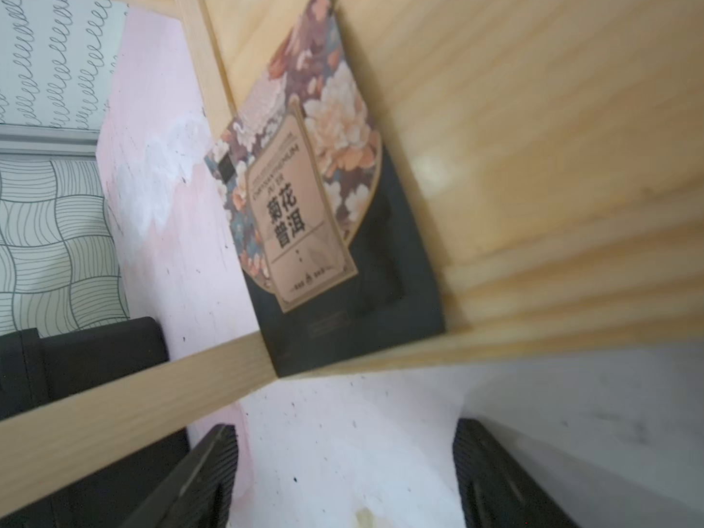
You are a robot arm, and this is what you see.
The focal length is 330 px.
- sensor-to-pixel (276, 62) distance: 0.10m.
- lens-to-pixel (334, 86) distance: 0.08m.
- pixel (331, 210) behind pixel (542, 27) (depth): 0.03m.
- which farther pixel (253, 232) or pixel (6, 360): Pixel (6, 360).
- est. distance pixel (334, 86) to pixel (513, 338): 0.07m.
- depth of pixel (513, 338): 0.06m.
